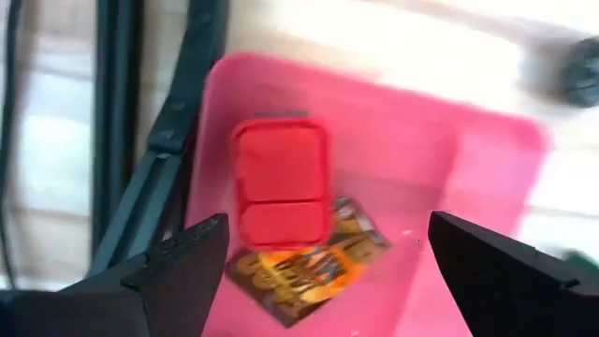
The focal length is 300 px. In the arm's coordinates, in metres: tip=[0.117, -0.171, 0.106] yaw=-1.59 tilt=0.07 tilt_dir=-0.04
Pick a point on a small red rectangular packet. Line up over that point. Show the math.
Small red rectangular packet: pixel (282, 183)
Where the gripper would land: (323, 188)
Offset right in the image: about -0.019 m
Offset up in the image: about 0.003 m
Image right, in the arm's axes = (cos(yaw), sin(yaw)) = (cos(-1.59), sin(-1.59)) = (-0.019, -1.000)
Image up, in the arm's axes = (-sin(yaw), cos(yaw)) = (1.000, -0.019)
Move = offset right * image right + offset up * image up = -0.019 * (-0.019, -1.000) + 0.003 * (1.000, -0.019) = (0.003, 0.019) m
Target = tip + move = (0.117, -0.171) + (0.003, 0.019) = (0.120, -0.152) m
Distance to move = sqrt(0.003^2 + 0.019^2) = 0.019 m
Lined up already (within 0.02 m)? 0.019 < 0.02, so yes
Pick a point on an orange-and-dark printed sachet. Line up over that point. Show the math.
Orange-and-dark printed sachet: pixel (309, 262)
Where the gripper would land: (323, 188)
Offset right in the image: about -0.004 m
Offset up in the image: about -0.081 m
Image right, in the arm's axes = (cos(yaw), sin(yaw)) = (cos(-1.59), sin(-1.59)) = (-0.019, -1.000)
Image up, in the arm's axes = (-sin(yaw), cos(yaw)) = (1.000, -0.019)
Move = offset right * image right + offset up * image up = -0.004 * (-0.019, -1.000) + (-0.081) * (1.000, -0.019) = (-0.081, 0.006) m
Target = tip + move = (0.117, -0.171) + (-0.081, 0.006) = (0.036, -0.165) m
Distance to move = sqrt((-0.081)^2 + 0.006^2) = 0.081 m
Lined up already (within 0.02 m)? 0.081 >= 0.02, so no
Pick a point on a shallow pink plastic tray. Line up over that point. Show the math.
Shallow pink plastic tray: pixel (487, 200)
Where the gripper would land: (323, 188)
Offset right in the image: about 0.138 m
Offset up in the image: about -0.040 m
Image right, in the arm's axes = (cos(yaw), sin(yaw)) = (cos(-1.59), sin(-1.59)) = (-0.019, -1.000)
Image up, in the arm's axes = (-sin(yaw), cos(yaw)) = (1.000, -0.019)
Move = offset right * image right + offset up * image up = 0.138 * (-0.019, -1.000) + (-0.040) * (1.000, -0.019) = (-0.043, -0.137) m
Target = tip + move = (0.117, -0.171) + (-0.043, -0.137) = (0.074, -0.308) m
Distance to move = sqrt((-0.043)^2 + (-0.137)^2) = 0.144 m
Lined up already (within 0.02 m)? 0.144 >= 0.02, so no
